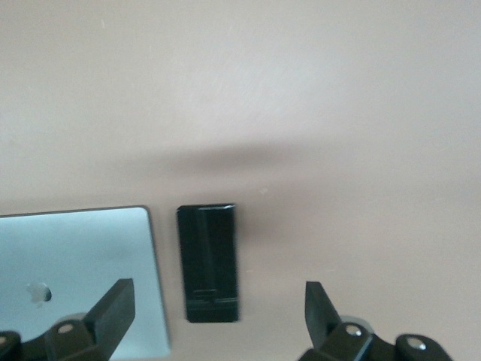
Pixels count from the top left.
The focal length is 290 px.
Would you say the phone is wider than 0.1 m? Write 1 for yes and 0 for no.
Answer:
0
